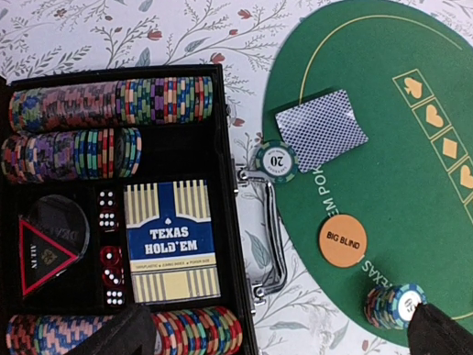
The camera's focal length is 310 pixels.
The left/right gap between the gripper fingers and the orange disc seen at (343, 235) measures 5.7 cm right.
For the fingers to line up with the black case seen at (194, 149), the hand should shift 7.2 cm left.
Only counting the approach direction, the black case seen at (194, 149) is forward of the fingertip plane by 17.0 cm.
